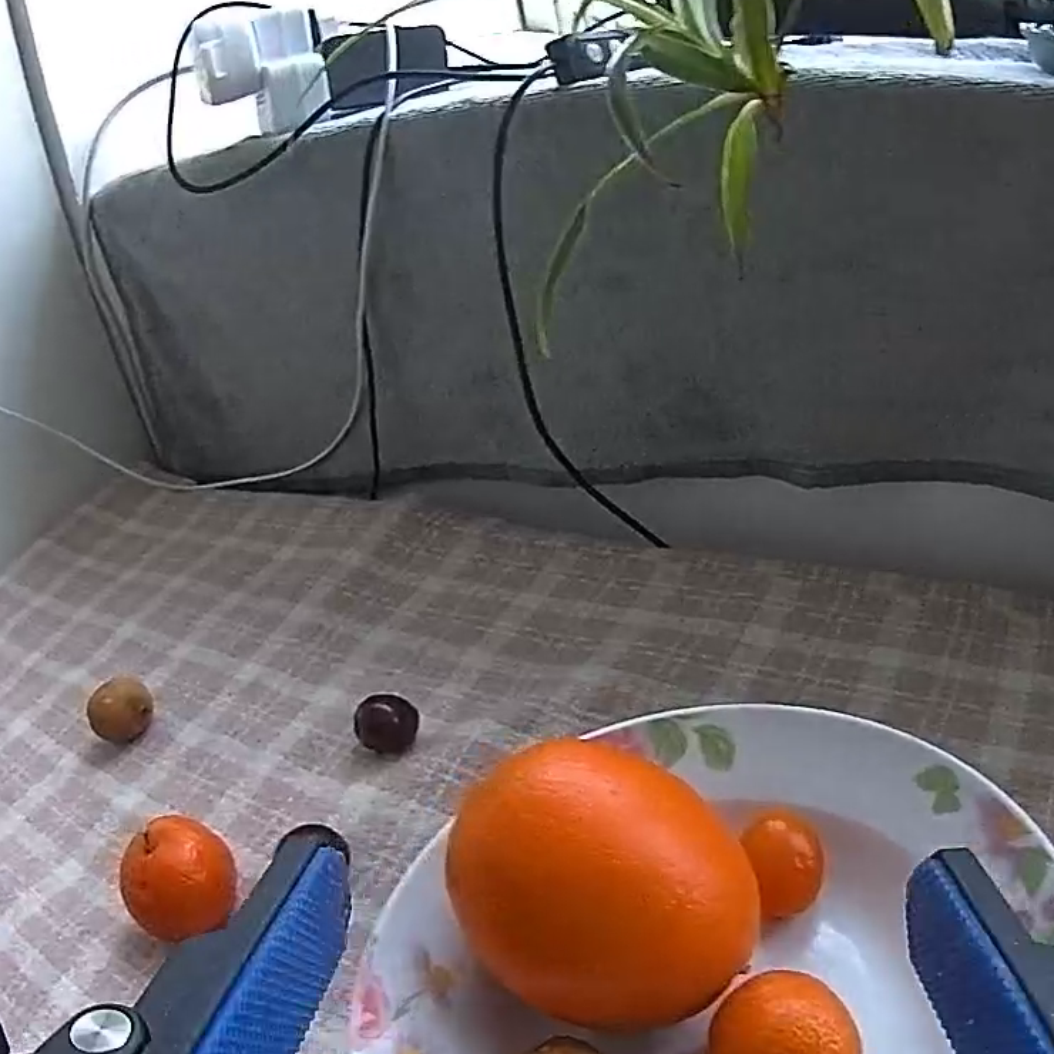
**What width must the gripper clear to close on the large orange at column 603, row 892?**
7.3cm

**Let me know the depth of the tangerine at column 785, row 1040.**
16.8cm

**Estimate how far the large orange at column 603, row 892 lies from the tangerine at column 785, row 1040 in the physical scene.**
5.1cm

